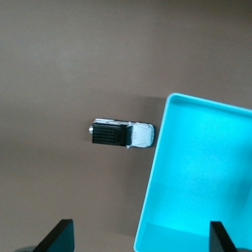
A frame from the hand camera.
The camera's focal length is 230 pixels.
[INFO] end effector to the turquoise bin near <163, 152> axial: 28 cm
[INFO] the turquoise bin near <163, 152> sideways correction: 2 cm to the right
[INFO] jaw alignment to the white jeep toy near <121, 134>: 5 cm to the left; 5 cm up
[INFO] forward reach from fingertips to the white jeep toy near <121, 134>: 23 cm
